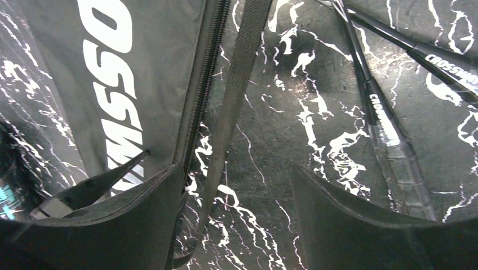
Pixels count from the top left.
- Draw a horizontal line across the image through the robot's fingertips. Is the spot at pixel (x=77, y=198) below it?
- Yes.
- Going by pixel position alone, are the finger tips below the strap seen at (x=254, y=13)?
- Yes.
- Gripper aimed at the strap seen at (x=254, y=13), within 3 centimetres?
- No
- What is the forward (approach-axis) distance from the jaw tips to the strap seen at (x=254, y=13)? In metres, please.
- Approximately 0.100 metres.
